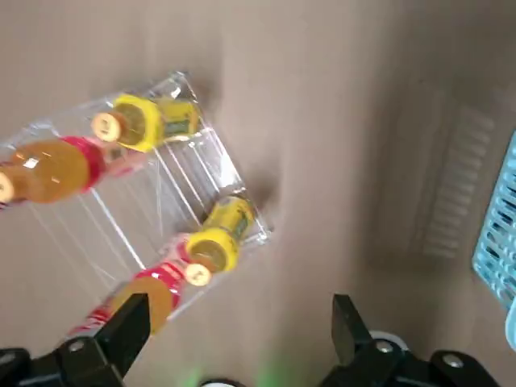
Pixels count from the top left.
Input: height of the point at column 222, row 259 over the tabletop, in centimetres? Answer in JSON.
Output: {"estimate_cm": 17.9}
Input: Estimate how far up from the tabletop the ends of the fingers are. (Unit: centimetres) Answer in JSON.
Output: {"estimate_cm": 38.5}
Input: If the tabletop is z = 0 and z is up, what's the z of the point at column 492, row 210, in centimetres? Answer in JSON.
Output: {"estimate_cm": 1.9}
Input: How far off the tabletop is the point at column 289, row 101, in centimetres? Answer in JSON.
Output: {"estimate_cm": 0.0}
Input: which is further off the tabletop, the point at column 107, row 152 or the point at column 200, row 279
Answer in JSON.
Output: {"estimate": "point at column 200, row 279"}
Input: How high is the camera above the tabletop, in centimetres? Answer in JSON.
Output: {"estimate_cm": 51.6}
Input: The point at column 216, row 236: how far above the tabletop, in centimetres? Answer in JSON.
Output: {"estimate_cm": 17.0}
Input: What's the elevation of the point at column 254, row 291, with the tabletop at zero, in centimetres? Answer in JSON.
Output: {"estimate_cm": 0.0}
